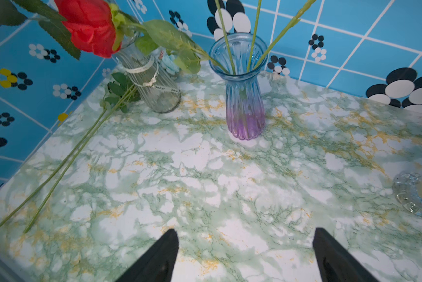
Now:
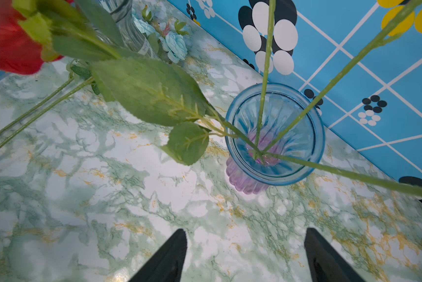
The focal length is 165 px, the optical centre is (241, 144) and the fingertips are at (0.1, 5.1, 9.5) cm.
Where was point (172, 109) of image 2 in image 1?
[177, 45]
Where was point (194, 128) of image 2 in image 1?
[191, 54]
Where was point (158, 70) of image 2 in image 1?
[165, 26]
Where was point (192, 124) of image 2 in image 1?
[189, 51]
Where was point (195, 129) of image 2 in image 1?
[191, 55]
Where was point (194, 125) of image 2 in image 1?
[191, 52]
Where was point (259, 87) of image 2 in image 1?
[223, 39]
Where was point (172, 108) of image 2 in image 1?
[177, 44]
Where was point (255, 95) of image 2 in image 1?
[222, 44]
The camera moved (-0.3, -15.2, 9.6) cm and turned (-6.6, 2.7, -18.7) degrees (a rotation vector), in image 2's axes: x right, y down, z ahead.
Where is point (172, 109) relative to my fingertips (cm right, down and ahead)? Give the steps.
In image 1: (177, 45)
Lens distortion: small, but non-square pixels can throw off triangulation
Estimated depth ≈ 10.8 cm
Right of the camera ≈ -4.5 cm
Down from the camera ≈ -2.1 cm
From the fingertips = (right, down, depth) - fingertips = (-4.5, -2.1, 10.8) - (0.1, 5.1, 9.5) = (-4.6, -7.2, 1.3) cm
Would the fingertips close on that exact spot? no
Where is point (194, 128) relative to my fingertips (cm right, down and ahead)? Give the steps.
In image 1: (191, 54)
Lens distortion: small, but non-square pixels can throw off triangulation
Estimated depth ≈ 11.9 cm
Right of the camera ≈ -3.4 cm
Down from the camera ≈ -1.0 cm
From the fingertips = (right, down, depth) - fingertips = (-3.4, -1.0, 11.9) - (0.1, 5.1, 9.5) = (-3.5, -6.1, 2.4) cm
Would the fingertips close on that exact spot? no
